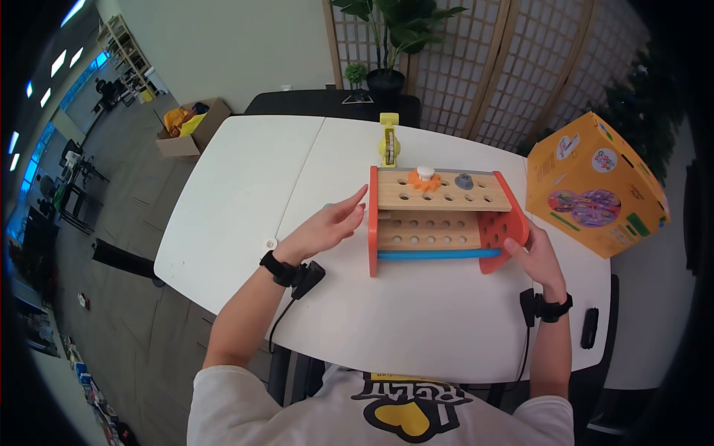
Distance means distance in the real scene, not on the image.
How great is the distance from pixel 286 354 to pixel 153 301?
1.63m

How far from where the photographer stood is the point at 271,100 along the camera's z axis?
1.25 metres

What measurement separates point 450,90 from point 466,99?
10.3cm

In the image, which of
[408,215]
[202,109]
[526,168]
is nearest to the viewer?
[408,215]

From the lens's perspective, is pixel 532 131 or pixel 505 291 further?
pixel 532 131

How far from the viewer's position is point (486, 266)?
0.41 meters

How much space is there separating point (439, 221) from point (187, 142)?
1.75m

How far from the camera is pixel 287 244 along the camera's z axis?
333 mm

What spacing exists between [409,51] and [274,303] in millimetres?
1125

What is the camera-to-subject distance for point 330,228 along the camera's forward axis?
1.101ft

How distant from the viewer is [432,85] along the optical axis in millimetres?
991

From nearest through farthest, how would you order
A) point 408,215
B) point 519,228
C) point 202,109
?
point 519,228, point 408,215, point 202,109

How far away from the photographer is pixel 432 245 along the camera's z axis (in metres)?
0.44

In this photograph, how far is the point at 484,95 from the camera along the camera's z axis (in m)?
0.93

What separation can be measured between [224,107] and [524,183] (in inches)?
76.17

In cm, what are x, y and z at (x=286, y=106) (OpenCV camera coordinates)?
(-40.9, -67.8, 122.8)

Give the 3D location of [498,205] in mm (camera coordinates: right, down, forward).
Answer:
(233, -20, 314)

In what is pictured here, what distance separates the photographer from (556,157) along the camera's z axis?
350 mm

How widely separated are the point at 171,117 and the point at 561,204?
2.55 m

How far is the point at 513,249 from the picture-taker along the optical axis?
27.9cm

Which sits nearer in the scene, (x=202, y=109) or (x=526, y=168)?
(x=526, y=168)

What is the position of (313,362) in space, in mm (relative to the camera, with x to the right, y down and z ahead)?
(-124, 445, 594)

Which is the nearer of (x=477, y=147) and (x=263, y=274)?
(x=263, y=274)
